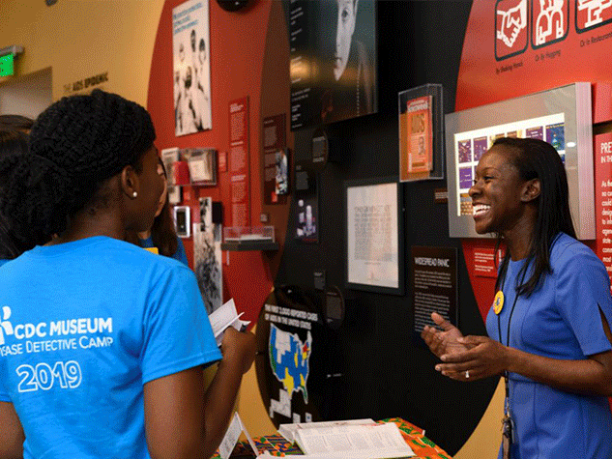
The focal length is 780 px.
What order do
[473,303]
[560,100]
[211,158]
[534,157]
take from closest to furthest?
[534,157] → [560,100] → [473,303] → [211,158]

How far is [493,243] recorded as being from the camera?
286 cm

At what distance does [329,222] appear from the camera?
13.1 feet

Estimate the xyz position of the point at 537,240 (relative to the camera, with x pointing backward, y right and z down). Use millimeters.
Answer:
(-1961, 586, 27)

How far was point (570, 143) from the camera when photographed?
2.41 m

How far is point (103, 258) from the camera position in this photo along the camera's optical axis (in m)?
1.25

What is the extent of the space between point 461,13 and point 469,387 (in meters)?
1.49

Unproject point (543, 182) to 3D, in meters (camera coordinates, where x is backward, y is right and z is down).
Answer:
(-2.01, 0.62, -0.12)

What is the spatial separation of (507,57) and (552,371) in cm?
139

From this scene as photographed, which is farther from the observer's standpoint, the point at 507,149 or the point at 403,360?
the point at 403,360

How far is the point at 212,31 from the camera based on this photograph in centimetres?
502

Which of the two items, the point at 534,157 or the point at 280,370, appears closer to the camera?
the point at 534,157

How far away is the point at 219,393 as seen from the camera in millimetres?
1309

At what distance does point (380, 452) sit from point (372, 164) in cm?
178

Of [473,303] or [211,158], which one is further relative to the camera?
[211,158]

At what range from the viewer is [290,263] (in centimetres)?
435

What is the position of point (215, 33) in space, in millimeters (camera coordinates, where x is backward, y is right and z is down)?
(-4982, -582, -1257)

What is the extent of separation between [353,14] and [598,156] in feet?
5.01

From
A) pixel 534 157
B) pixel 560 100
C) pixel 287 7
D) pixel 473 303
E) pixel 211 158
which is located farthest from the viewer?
pixel 211 158

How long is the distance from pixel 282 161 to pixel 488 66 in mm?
1664

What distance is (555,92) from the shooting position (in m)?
2.48

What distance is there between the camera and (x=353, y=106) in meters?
3.57

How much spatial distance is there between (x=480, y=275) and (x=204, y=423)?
1.89 meters
